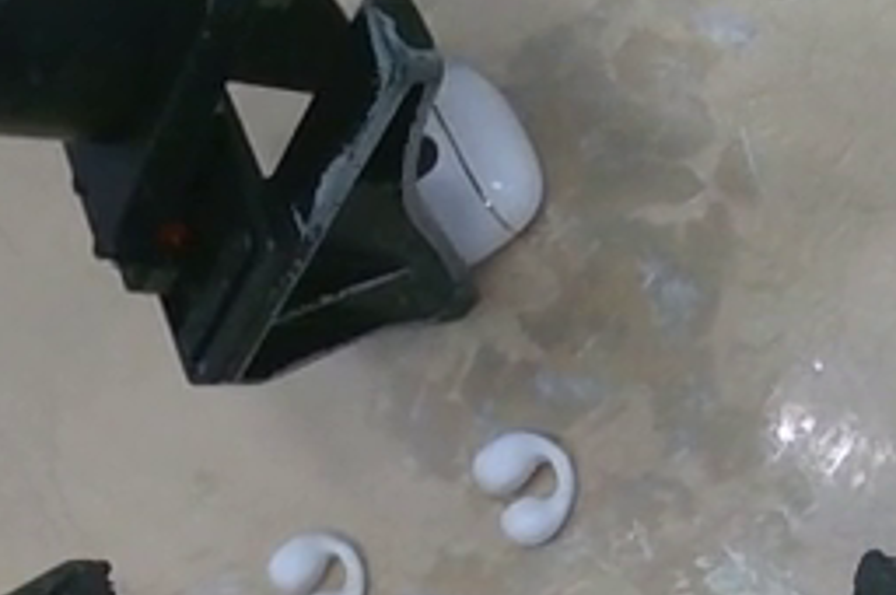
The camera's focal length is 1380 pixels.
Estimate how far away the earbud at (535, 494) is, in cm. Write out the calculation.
Actual size ≈ 2.7 cm
Opposite edges: (502, 435), (557, 532)
Size in pixels = √((557 - 502)² + (532 - 435)²) = 112 px
Distance from the camera = focal length · actual size / size in pixels = 1380 · 2.7 / 112 = 33.3 cm
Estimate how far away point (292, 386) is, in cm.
39.0
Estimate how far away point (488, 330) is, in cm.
36.5
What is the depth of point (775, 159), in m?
0.339
